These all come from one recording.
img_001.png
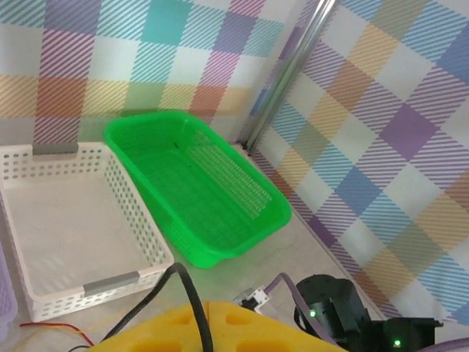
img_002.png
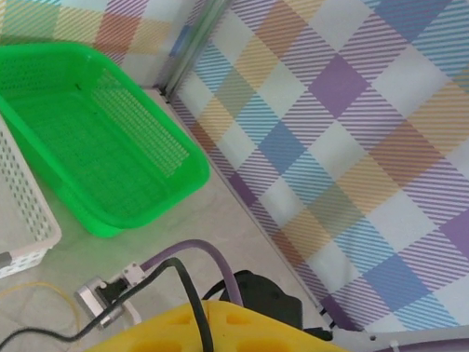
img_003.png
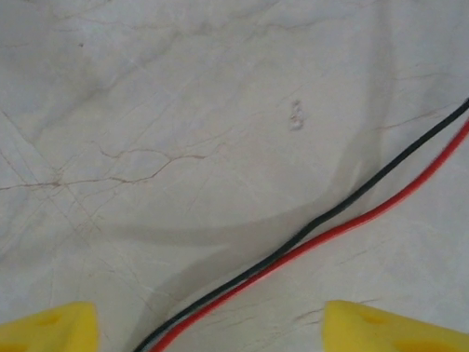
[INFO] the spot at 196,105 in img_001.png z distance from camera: 89 centimeters
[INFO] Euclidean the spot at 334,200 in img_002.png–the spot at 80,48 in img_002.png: 58 centimeters
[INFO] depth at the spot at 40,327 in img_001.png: 47 centimeters
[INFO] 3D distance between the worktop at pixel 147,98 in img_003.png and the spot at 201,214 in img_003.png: 5 centimeters
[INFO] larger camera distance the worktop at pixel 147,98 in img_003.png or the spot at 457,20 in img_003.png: the spot at 457,20 in img_003.png
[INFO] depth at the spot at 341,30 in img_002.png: 69 centimeters
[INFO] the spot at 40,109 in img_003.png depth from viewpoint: 12 centimeters
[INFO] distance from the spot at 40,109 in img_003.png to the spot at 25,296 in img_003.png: 6 centimeters
